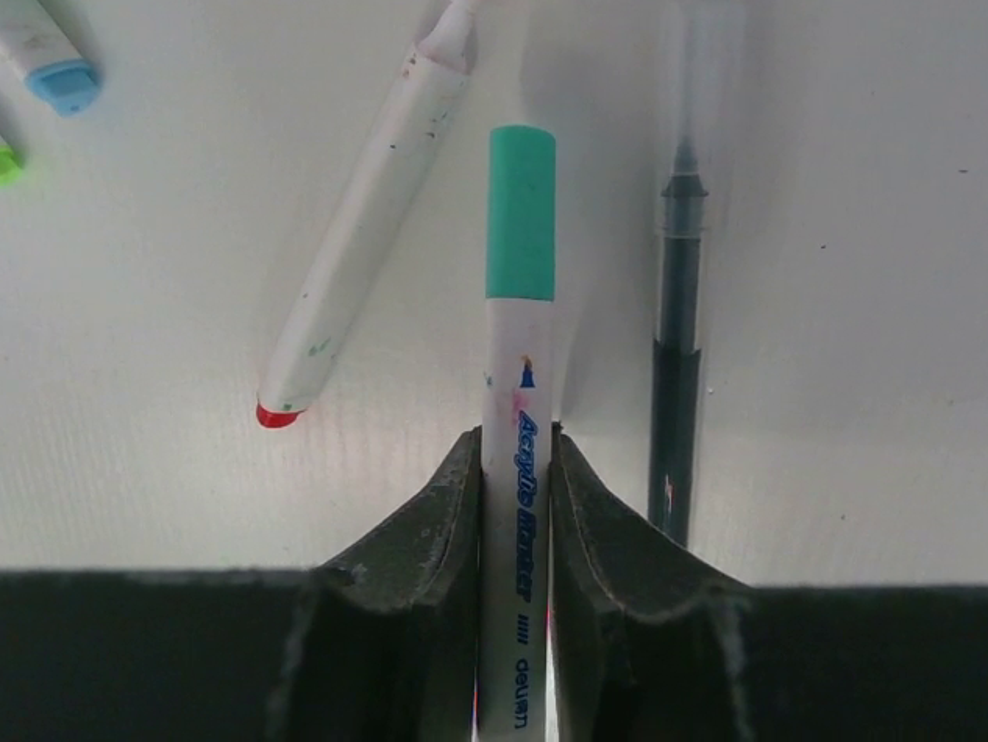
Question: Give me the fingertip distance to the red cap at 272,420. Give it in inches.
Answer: About 2.3 inches straight-line.

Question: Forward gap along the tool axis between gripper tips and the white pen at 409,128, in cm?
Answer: The white pen at 409,128: 3.8 centimetres.

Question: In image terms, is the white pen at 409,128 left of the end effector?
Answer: Yes

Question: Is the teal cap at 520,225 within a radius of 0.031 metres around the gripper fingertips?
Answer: No

